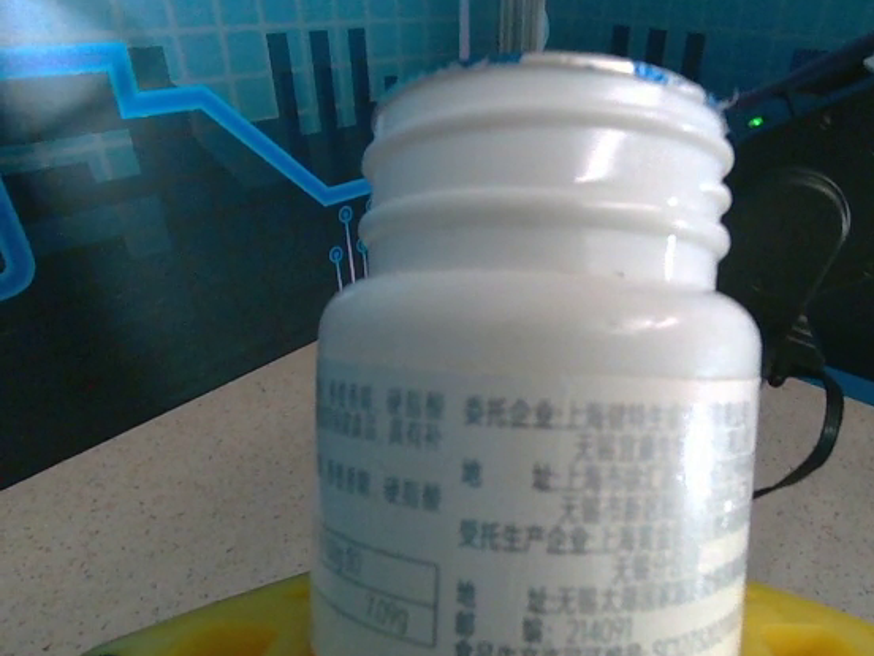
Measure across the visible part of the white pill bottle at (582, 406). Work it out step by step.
Real size ≈ 4.1 cm
Endpoints: (318, 399), (755, 412)
Apparent size = sqrt((755 - 318)^2 + (412 - 399)^2) = 437 px
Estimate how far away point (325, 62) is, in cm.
56.3
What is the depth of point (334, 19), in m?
0.55
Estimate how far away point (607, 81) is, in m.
0.05
